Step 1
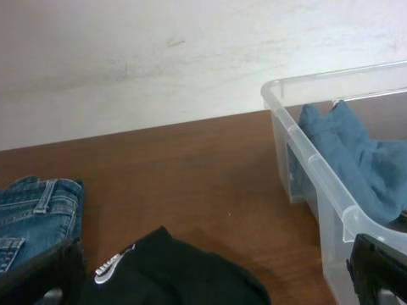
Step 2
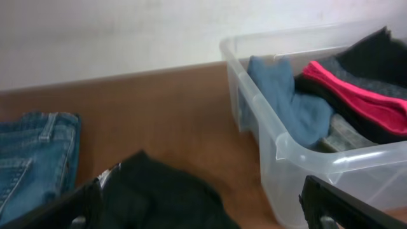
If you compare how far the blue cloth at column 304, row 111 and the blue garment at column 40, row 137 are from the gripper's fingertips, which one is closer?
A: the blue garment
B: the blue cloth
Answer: B
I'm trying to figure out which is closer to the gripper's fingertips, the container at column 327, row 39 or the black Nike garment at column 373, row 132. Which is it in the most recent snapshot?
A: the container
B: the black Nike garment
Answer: B
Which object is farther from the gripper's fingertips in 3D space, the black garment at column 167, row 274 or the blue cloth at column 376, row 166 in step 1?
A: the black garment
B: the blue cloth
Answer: B
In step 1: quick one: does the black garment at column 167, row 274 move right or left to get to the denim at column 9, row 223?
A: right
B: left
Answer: B
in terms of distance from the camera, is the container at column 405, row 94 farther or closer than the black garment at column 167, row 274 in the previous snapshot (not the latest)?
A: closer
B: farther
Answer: B
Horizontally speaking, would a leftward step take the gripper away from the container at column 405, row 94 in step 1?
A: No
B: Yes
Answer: B
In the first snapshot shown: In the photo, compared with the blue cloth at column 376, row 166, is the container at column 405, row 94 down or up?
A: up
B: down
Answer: A
